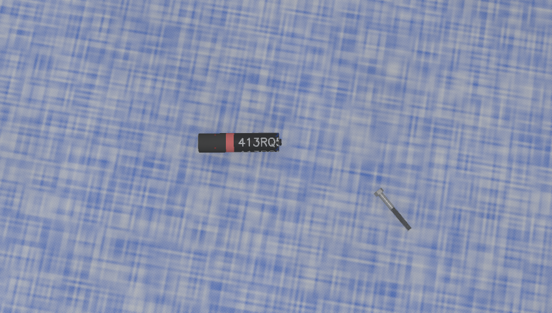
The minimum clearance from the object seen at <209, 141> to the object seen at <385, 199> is 5.6 cm.
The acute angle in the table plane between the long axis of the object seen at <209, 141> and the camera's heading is 89°.
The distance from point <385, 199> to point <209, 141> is 10.0 cm.
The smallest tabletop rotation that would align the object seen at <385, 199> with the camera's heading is 40°.
